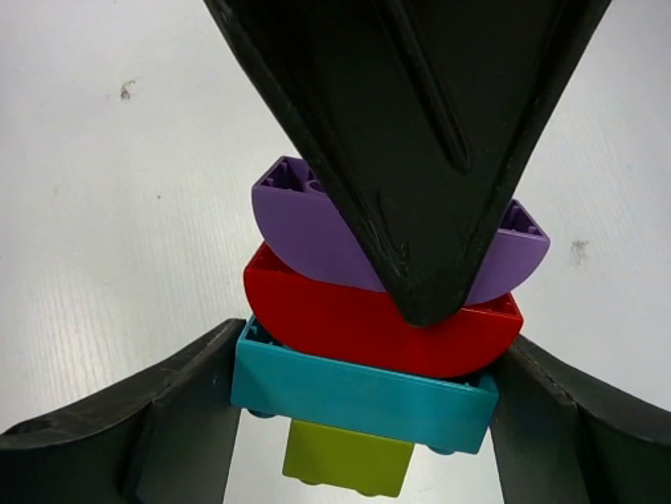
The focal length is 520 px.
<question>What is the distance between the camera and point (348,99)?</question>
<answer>about 7.6 cm</answer>
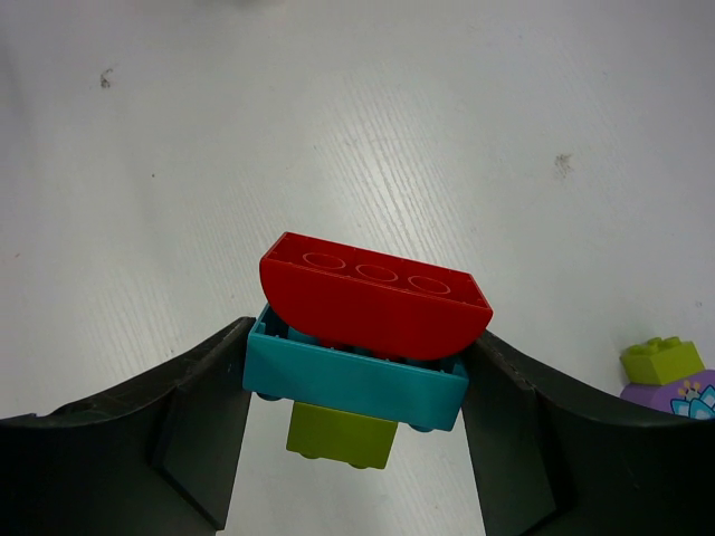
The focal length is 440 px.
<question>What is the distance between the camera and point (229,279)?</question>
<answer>about 30.7 cm</answer>
